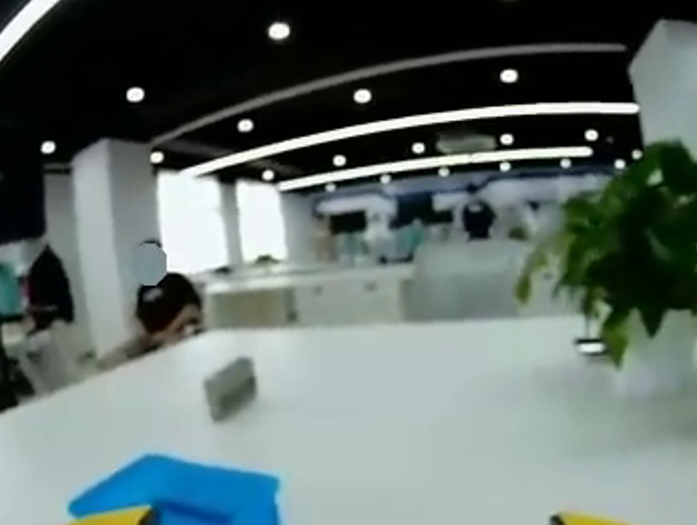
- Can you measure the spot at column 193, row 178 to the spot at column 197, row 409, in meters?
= 4.91
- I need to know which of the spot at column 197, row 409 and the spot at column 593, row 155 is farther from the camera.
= spot at column 593, row 155
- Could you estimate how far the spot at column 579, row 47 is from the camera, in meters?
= 2.86
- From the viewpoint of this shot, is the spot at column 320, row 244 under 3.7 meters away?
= No
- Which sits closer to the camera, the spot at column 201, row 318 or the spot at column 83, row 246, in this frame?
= spot at column 201, row 318
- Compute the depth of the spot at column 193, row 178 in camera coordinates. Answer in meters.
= 5.07
